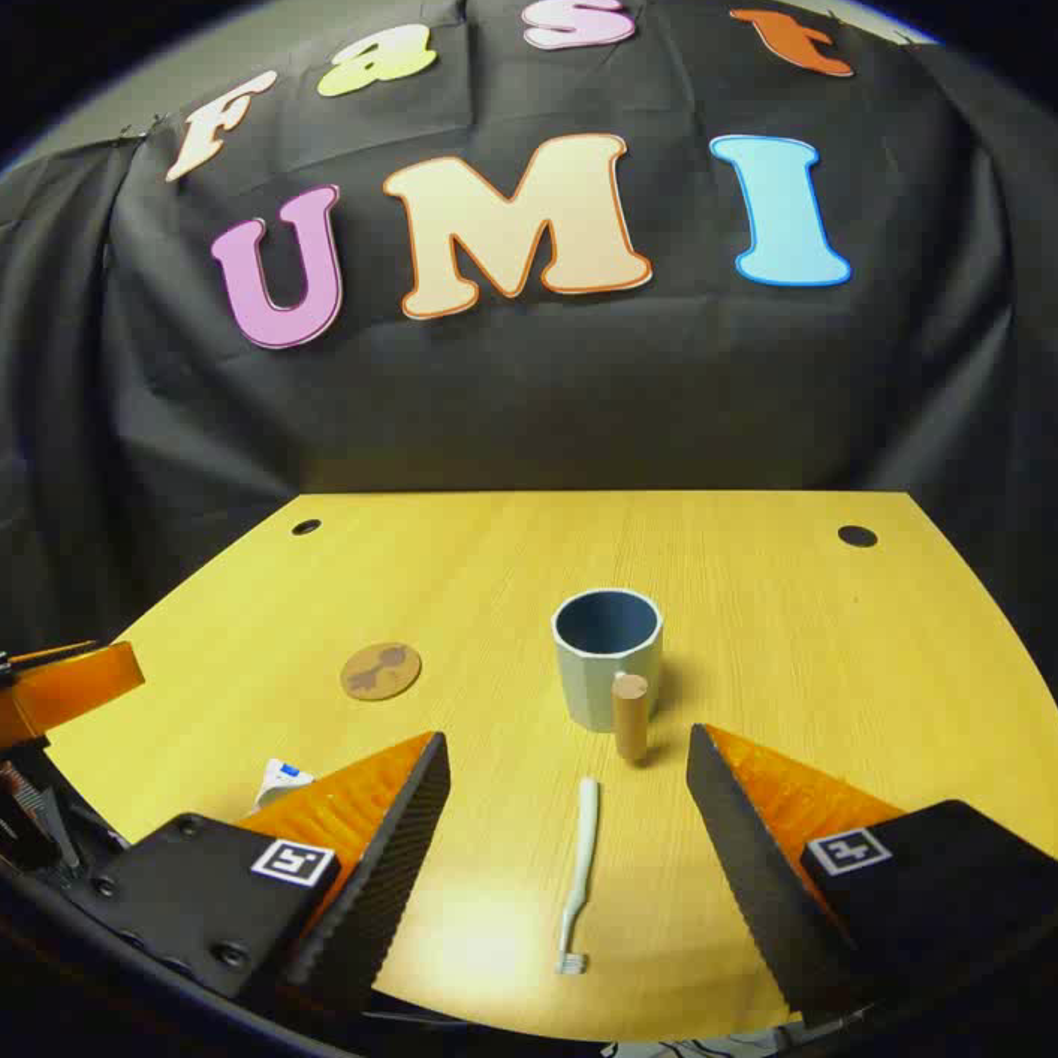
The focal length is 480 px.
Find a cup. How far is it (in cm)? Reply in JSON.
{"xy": [605, 626], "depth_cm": 38.6}
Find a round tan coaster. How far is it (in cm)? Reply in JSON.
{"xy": [379, 671], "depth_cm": 43.5}
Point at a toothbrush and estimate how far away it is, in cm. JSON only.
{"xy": [585, 808], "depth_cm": 28.4}
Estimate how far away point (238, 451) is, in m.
0.794
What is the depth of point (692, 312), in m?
0.585
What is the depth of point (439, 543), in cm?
66.5
